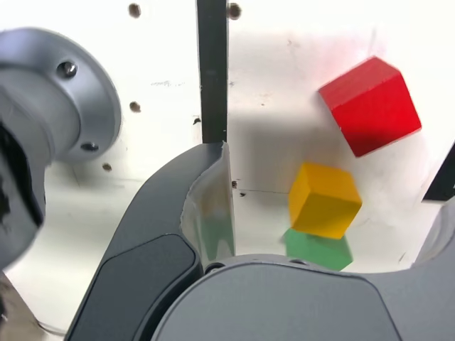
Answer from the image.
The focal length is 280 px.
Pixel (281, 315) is 16.9 centimeters above the table.
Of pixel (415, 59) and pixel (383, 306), pixel (383, 306) is higher.
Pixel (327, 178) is 1.7 centimeters above the table.
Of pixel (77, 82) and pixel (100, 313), pixel (77, 82) is lower.
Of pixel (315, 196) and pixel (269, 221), pixel (315, 196) is higher.
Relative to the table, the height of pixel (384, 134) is 3.9 centimeters.
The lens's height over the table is 19.6 centimeters.
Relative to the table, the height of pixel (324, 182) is 2.3 centimeters.
